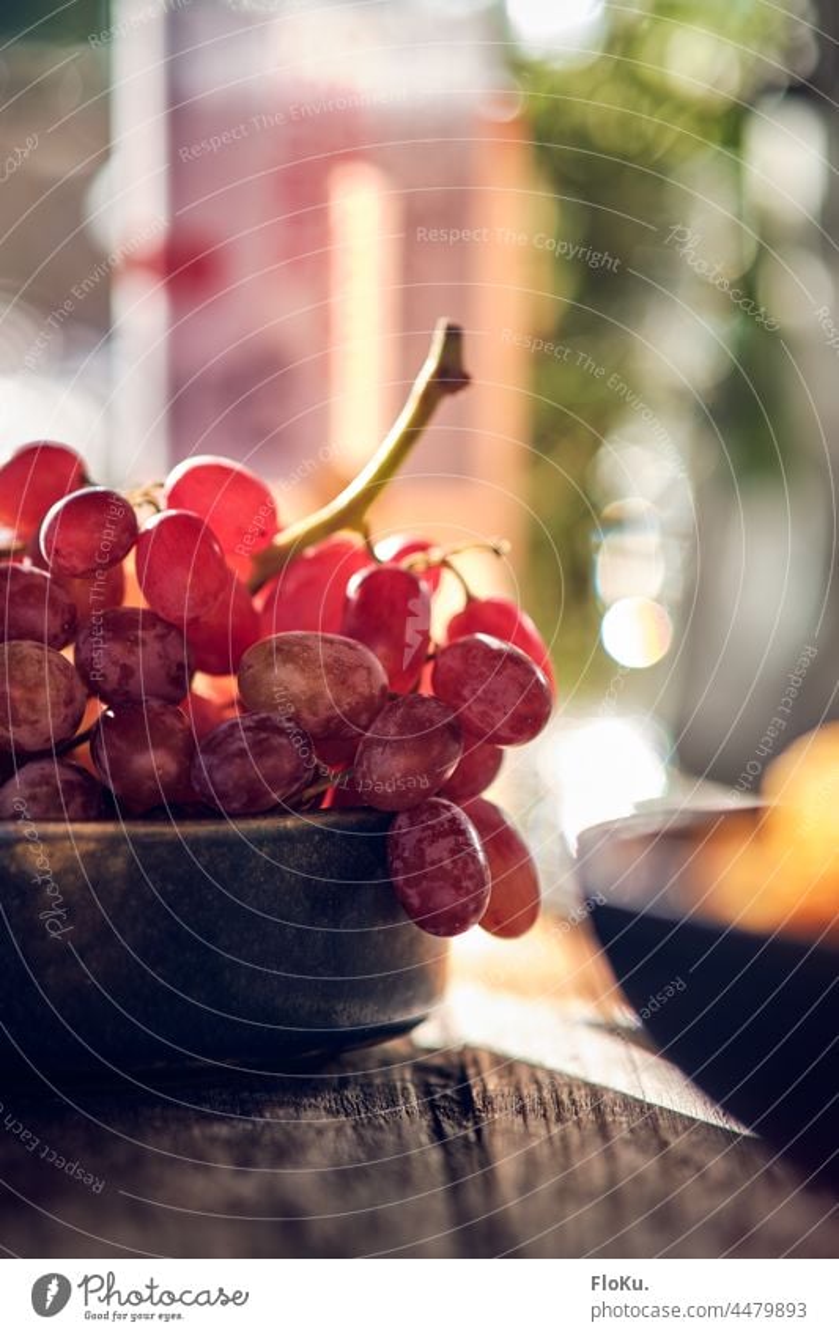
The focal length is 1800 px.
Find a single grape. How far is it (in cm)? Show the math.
Location: (314, 682)
Opposite edges: (240, 666), (386, 697)
Apparent span = √((386 - 240)² + (697 - 666)²) = 149 px
Physical span ≈ 2.3 cm
Depth = focal length · physical span / apparent span = 1800 · 2.3 / 149 = 27.8 cm
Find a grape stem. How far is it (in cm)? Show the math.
Location: (381, 461)
Opposite edges: (255, 590), (460, 329)
Apparent span = √((460 - 255)² + (590 - 329)²) = 332 px
Physical span ≈ 5.7 cm
Depth = focal length · physical span / apparent span = 1800 · 5.7 / 332 = 30.9 cm
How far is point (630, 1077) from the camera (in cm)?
29.1
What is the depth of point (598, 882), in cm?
30.4
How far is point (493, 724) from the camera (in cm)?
28.8
